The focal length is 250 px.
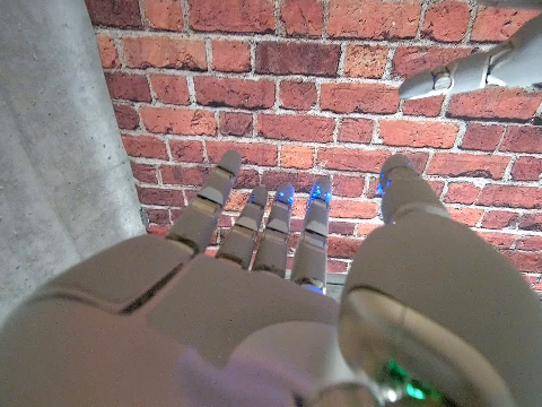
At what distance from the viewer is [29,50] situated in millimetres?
556

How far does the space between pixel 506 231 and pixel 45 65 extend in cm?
118.8

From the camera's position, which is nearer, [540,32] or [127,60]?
[540,32]

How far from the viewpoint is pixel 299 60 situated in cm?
54.5

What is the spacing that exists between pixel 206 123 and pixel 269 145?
0.16 meters

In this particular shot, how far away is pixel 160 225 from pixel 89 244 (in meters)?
0.18

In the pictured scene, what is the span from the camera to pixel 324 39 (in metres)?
0.52

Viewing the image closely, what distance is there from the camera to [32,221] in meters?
0.57

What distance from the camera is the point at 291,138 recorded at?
24.64 inches

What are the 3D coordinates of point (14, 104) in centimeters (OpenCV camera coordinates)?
(-48.8, -17.4, 53.2)

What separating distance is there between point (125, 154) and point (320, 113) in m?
0.56

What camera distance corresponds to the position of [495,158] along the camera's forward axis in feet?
1.85

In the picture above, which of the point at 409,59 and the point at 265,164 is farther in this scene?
the point at 265,164

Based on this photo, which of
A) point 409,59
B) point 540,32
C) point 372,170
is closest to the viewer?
point 540,32

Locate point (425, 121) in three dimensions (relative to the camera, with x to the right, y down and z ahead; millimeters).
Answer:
(355, -173, 554)

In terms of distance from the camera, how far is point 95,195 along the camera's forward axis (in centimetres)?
71.6

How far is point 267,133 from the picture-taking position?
0.63 meters

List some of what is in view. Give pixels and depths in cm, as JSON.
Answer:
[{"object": "brick wall", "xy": [299, 157], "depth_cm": 64.5}]
